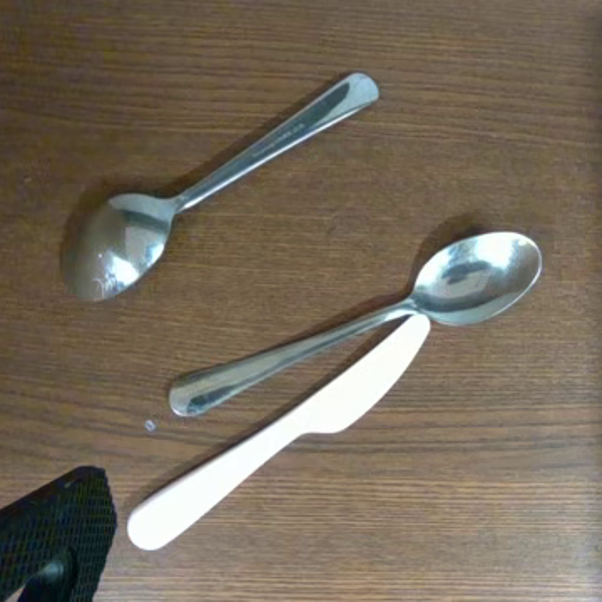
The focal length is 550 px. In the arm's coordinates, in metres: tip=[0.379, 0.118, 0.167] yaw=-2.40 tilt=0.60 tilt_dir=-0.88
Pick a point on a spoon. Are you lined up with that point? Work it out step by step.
Spoon: pixel (477, 276)
Where the gripper would land if it went straight down: (359, 419)
Error right in the picture ≈ 0.059 m
Error up in the picture ≈ 0.072 m
Picture right, in the arm's axes = (cos(yaw), sin(yaw)) = (cos(-2.40), sin(-2.40)) = (-0.737, -0.675)
Picture up, in the arm's axes = (-sin(yaw), cos(yaw)) = (0.675, -0.737)
Move = error right × picture right + error up × picture up = 0.059 × (-0.737, -0.675) + 0.072 × (0.675, -0.737) = (0.005, -0.093) m
Target = tip + move = (0.379, 0.118) + (0.005, -0.093) = (0.384, 0.025) m
Distance to move = √(0.005² + (-0.093)²) = 0.093 m
Lined up (within 0.02 m)? 0.093 ≥ 0.02, so no
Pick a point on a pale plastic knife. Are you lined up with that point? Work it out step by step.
Pale plastic knife: pixel (325, 415)
Where the gripper would land if it went straight down: (359, 419)
Error right in the picture ≈ -0.017 m
Error up in the picture ≈ 0.002 m
Picture right, in the arm's axes = (cos(yaw), sin(yaw)) = (cos(-2.40), sin(-2.40)) = (-0.737, -0.675)
Picture up, in the arm's axes = (-sin(yaw), cos(yaw)) = (0.675, -0.737)
Move = error right × picture right + error up × picture up = -0.017 × (-0.737, -0.675) + 0.002 × (0.675, -0.737) = (0.014, 0.010) m
Target = tip + move = (0.379, 0.118) + (0.014, 0.010) = (0.393, 0.128) m
Distance to move = √(0.014² + 0.010²) = 0.017 m
Lined up (within 0.02 m)? 0.017 < 0.02, so yes
